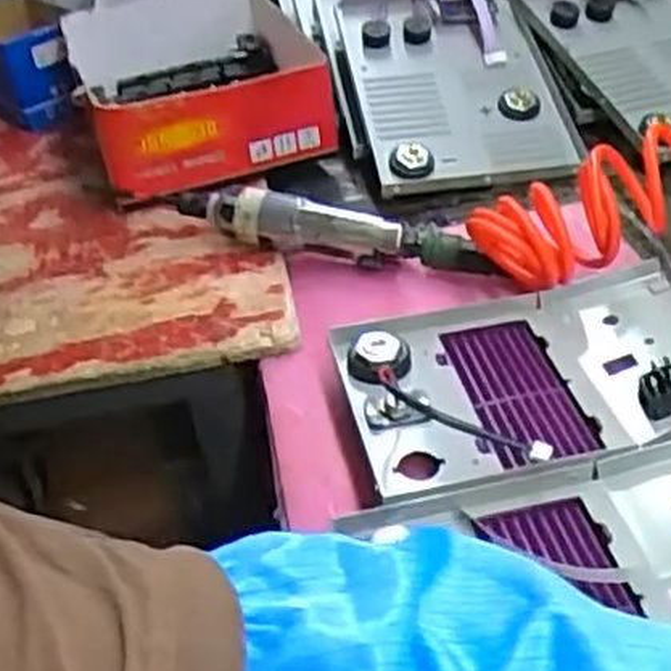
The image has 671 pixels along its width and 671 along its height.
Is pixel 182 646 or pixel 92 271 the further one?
pixel 92 271

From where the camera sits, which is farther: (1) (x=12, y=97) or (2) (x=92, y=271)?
(1) (x=12, y=97)

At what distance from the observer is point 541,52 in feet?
3.001

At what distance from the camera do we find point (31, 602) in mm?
247

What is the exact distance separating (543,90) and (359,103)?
0.590 ft

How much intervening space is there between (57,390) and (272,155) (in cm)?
30.2

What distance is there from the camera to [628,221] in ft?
2.448

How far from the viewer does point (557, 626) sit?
28.2 cm

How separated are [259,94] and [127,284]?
21.0 centimetres

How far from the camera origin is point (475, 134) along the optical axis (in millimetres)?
878

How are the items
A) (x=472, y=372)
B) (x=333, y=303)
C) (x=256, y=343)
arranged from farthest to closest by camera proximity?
(x=333, y=303), (x=256, y=343), (x=472, y=372)

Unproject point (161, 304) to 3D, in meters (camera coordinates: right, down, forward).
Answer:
(-0.128, -0.023, 0.705)

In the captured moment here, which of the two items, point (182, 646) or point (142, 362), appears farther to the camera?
point (142, 362)

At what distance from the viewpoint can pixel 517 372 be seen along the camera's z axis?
1.919ft

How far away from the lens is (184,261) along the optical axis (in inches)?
29.46

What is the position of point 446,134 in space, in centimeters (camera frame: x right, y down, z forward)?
(10.5, -19.0, 87.6)

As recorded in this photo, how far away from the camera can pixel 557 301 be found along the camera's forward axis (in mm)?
635

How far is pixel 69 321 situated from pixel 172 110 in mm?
211

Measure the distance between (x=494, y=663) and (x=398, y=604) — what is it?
0.037m

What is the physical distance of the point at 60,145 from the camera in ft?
3.189

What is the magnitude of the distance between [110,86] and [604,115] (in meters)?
0.534

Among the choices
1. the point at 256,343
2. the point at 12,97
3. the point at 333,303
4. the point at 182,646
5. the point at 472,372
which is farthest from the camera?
the point at 12,97

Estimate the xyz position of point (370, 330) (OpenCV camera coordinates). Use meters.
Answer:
(0.023, -0.003, 0.603)
